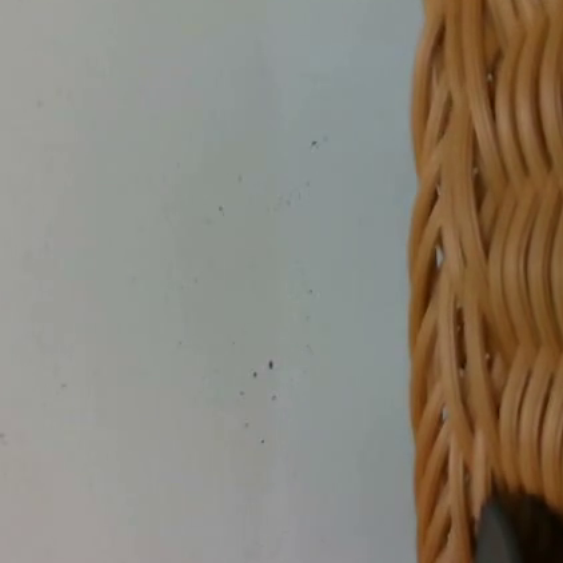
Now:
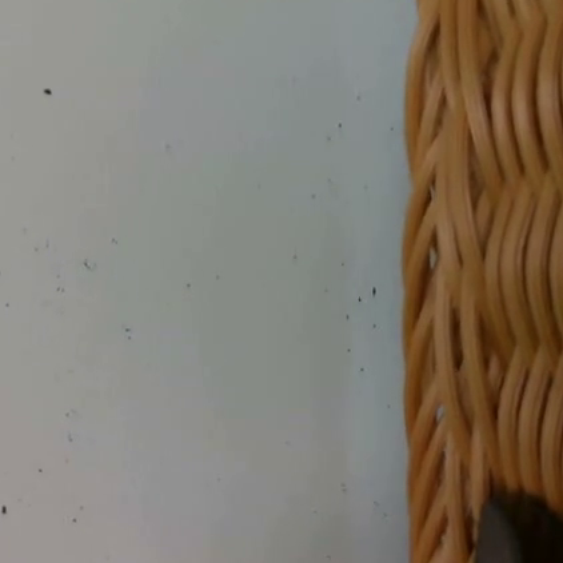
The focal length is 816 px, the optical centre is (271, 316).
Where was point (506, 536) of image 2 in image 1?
on the gripper
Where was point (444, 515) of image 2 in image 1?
moved
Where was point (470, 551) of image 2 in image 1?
moved
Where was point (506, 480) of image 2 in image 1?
moved
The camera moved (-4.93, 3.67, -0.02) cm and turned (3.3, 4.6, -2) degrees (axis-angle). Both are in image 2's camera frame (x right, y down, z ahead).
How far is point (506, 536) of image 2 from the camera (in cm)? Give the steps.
Match in image 1: it moves with the camera, so can't triangulate
Depth by eye ≈ 10.5 cm
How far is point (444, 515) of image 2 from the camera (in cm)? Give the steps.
Match in image 1: it moved, so can't triangulate
Depth by eye ≈ 14.6 cm
